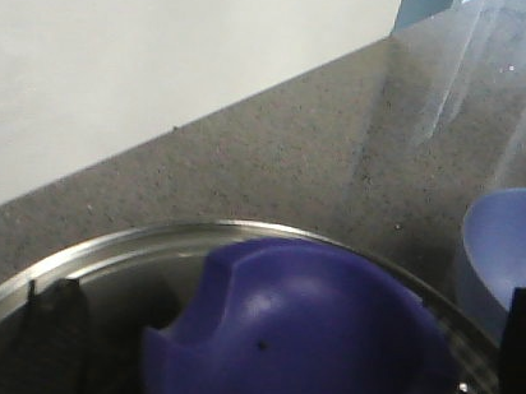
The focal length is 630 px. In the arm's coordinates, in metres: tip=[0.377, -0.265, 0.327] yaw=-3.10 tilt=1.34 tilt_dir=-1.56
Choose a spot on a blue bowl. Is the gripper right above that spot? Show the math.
Blue bowl: pixel (303, 366)
Where the gripper would land: (289, 369)
Offset right in the image ≈ 0.002 m
Offset up in the image ≈ 0.001 m
Image right, in the arm's axes = (cos(yaw), sin(yaw)) = (cos(-3.10), sin(-3.10)) = (-0.999, -0.042)
Image up, in the arm's axes = (-sin(yaw), cos(yaw)) = (0.042, -0.999)
Move = offset right * image right + offset up * image up = 0.002 * (-0.999, -0.042) + 0.001 * (0.042, -0.999) = (-0.002, -0.001) m
New position = tip + move = (0.377, -0.265) + (-0.002, -0.001) = (0.375, -0.266) m
Length of the move = sqrt((-0.002)^2 + (-0.001)^2) = 0.002 m
Lined up (within 0.02 m)? 0.002 < 0.02, so yes
